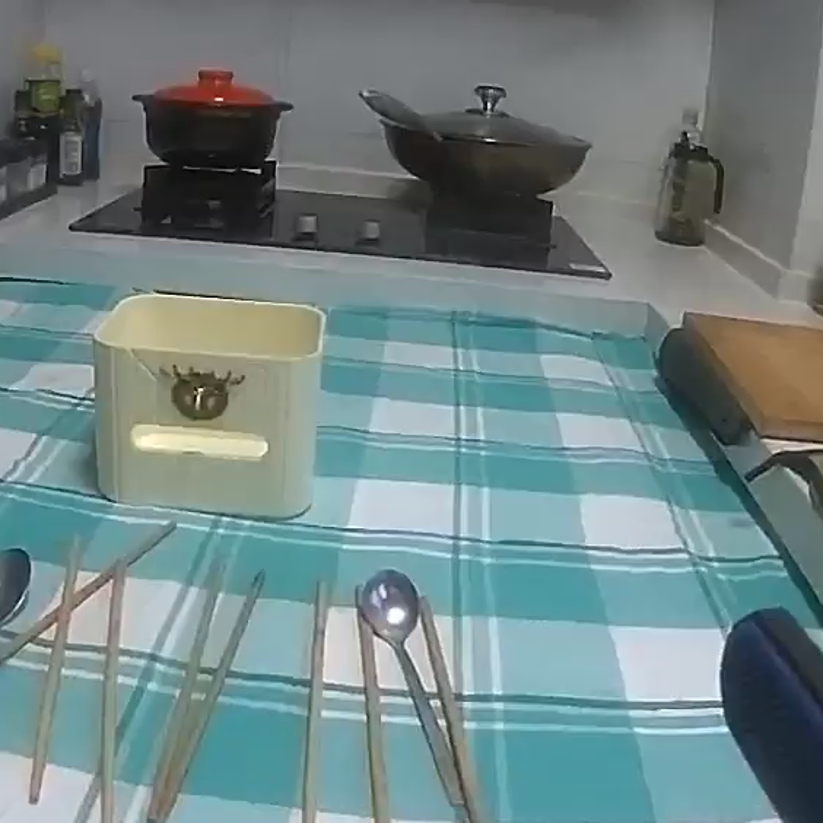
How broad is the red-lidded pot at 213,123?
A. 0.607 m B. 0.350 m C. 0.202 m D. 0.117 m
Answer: C.
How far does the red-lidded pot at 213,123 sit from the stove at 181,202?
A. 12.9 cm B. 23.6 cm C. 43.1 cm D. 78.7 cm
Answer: A.
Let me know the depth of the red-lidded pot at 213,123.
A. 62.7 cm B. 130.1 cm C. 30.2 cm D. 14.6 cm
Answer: B.
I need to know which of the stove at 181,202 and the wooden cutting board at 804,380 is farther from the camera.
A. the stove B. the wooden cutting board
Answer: A.
